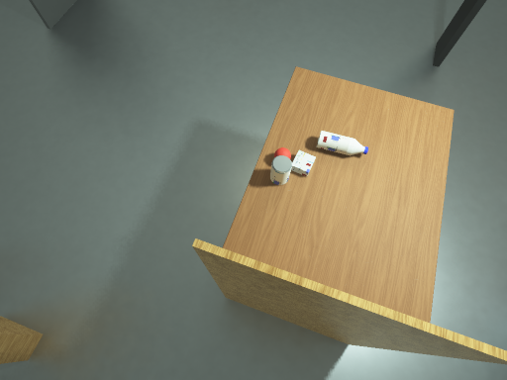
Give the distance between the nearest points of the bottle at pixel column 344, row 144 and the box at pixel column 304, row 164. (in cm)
5 centimeters

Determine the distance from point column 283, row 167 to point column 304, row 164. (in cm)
13 centimeters

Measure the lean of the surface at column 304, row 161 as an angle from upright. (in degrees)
90°

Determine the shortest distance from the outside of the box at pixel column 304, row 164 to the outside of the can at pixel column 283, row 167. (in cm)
2 centimeters

